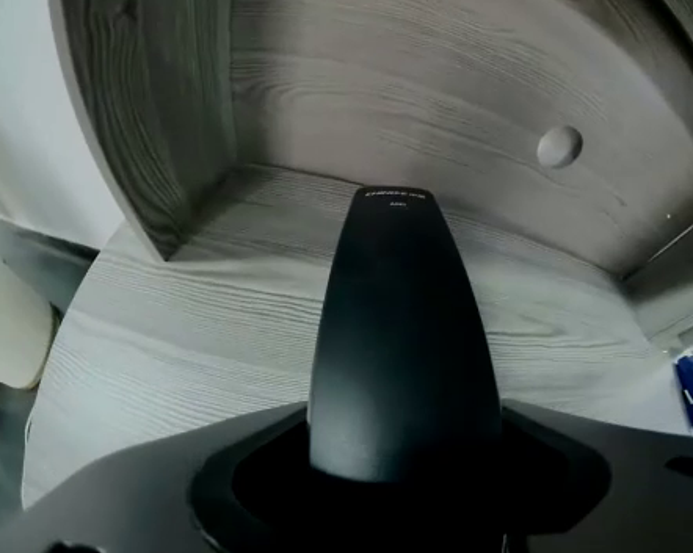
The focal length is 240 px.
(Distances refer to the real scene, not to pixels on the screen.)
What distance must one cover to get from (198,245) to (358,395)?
0.159 metres

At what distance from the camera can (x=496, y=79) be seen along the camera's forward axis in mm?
129

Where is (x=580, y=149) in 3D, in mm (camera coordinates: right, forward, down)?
(217, 143, -130)

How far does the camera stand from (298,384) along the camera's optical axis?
0.426 feet

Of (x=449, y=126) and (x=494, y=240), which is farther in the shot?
(x=494, y=240)

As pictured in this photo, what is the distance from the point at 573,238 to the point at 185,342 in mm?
419

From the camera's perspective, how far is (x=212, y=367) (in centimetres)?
12.9

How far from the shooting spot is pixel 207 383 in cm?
12.4

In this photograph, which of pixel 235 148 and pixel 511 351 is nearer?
pixel 511 351

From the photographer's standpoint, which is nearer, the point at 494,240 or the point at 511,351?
the point at 511,351

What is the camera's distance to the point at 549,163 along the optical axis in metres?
0.166

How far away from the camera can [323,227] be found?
0.651ft

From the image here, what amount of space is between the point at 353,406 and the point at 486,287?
160 millimetres

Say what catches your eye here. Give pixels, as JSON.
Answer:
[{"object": "table", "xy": [181, 336]}, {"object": "telephone", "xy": [402, 336]}]

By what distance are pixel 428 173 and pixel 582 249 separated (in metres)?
0.262

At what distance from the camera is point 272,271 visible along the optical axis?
0.554 feet

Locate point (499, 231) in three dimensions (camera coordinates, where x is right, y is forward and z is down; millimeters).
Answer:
(176, 236, -55)

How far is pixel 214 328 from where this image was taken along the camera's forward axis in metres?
0.142
